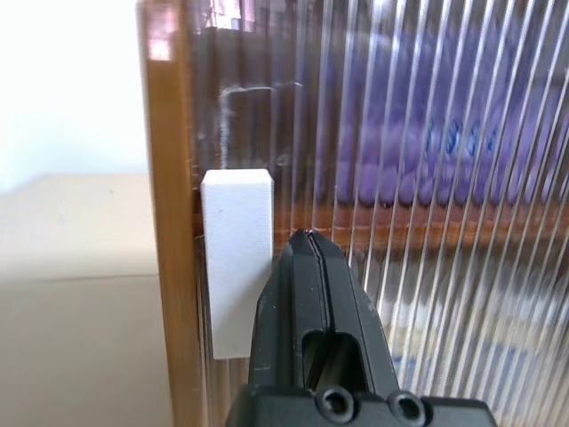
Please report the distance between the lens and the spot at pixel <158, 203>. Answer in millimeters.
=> 92 mm
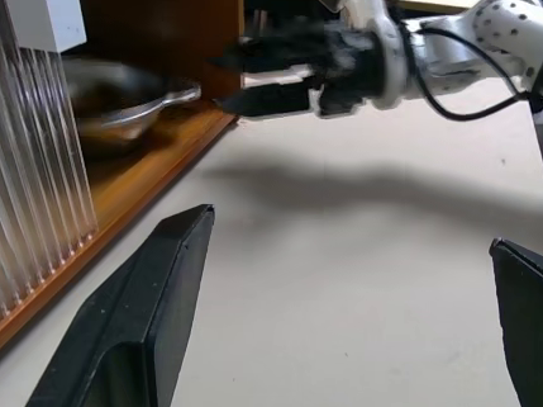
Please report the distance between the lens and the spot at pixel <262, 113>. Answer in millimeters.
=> 372 mm
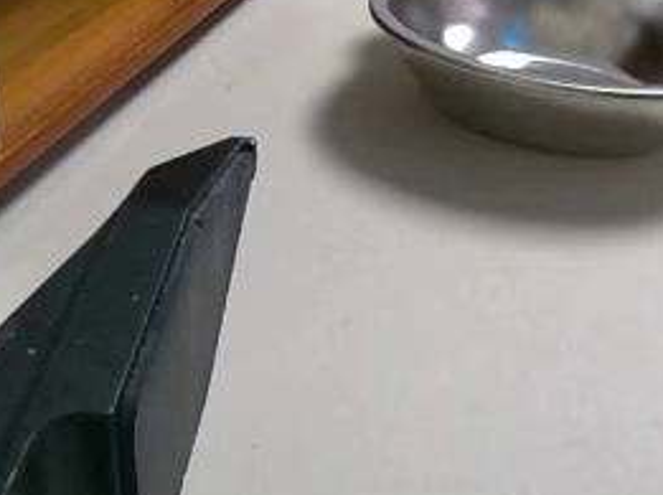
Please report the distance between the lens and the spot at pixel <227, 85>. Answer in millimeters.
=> 379 mm
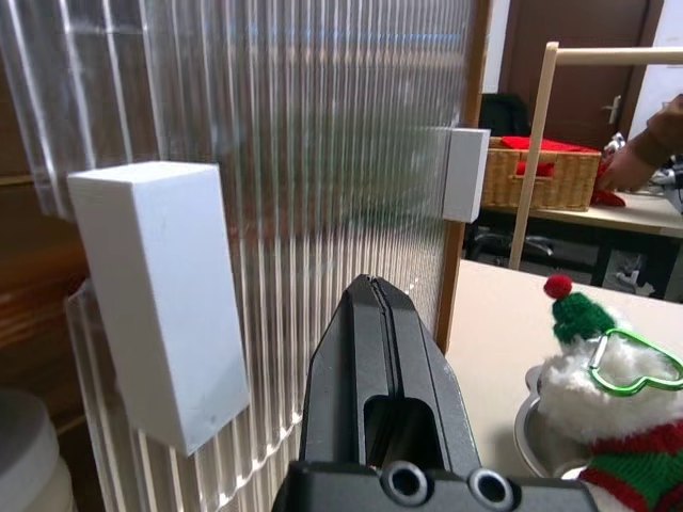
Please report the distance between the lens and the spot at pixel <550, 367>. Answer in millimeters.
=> 223 mm
